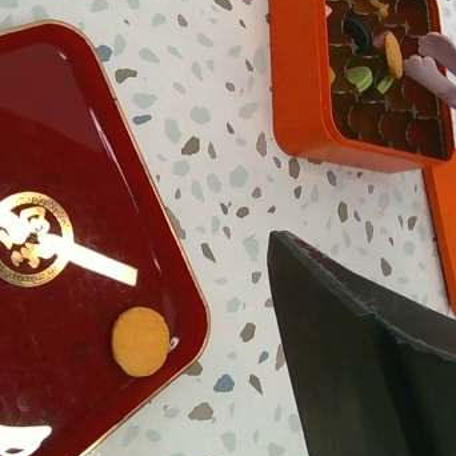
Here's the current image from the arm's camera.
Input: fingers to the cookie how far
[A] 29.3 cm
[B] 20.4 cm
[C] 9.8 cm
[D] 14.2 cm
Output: B
